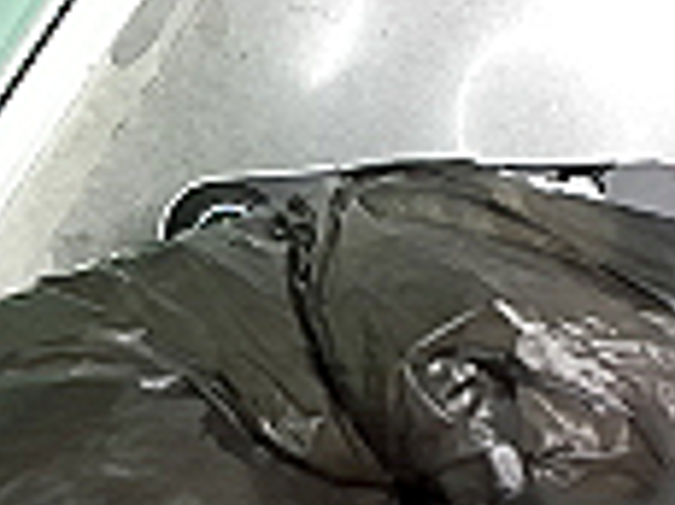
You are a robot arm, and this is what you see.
<question>How far off is the spot at pixel [654, 460] from whoever took this picture (centimeters)? Just the number.</question>
<answer>12.2</answer>
<question>Which of the spot at pixel [208, 126] and the spot at pixel [349, 425] is the camera farther from?</question>
<answer>spot at pixel [208, 126]</answer>
<question>How much farther than the spot at pixel [360, 443] is the spot at pixel [466, 61] from the camera (centimeters)? Just the number.</question>
<answer>71.6</answer>
